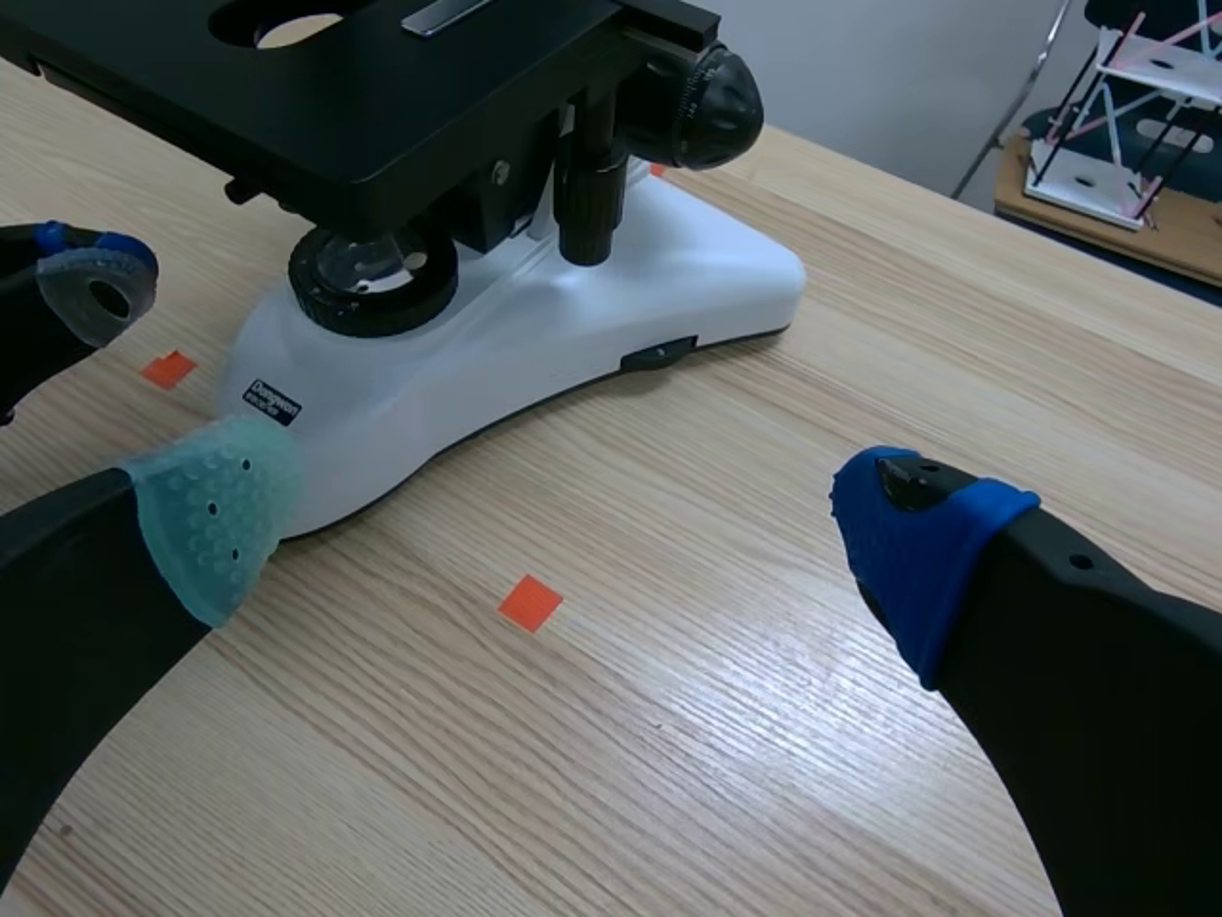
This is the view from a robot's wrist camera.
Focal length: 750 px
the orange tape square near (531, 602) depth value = 30.8 centimetres
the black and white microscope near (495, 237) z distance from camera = 30.8 centimetres
